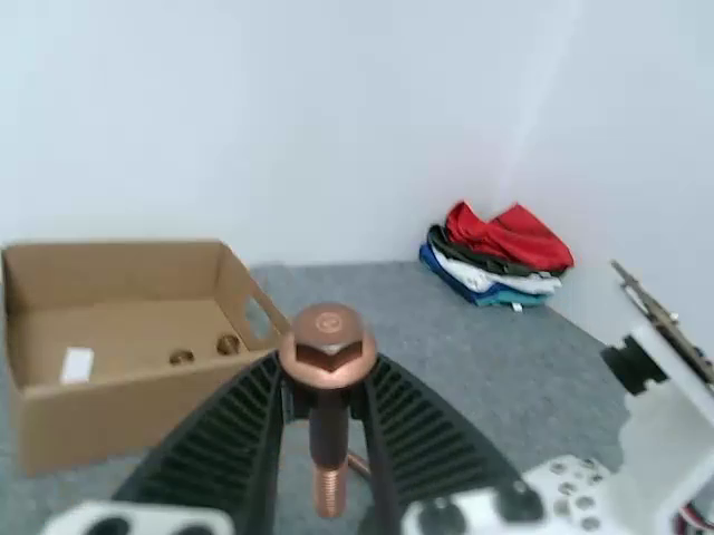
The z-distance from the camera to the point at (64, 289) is 44cm.
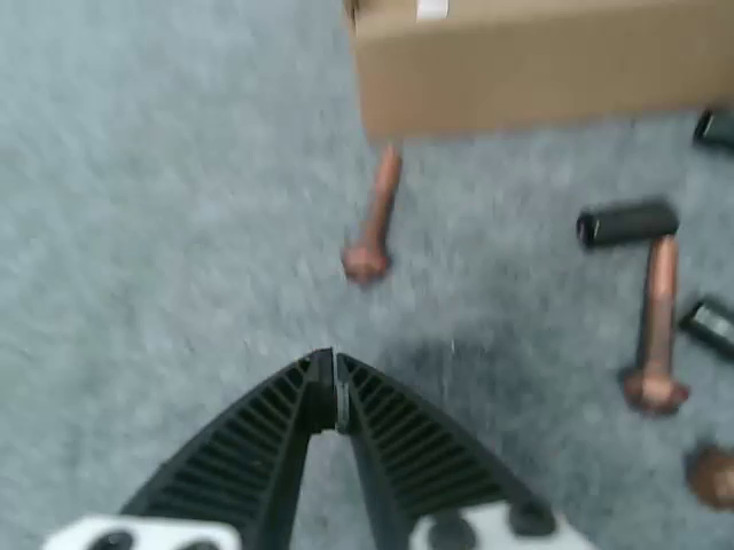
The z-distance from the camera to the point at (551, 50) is 22cm.
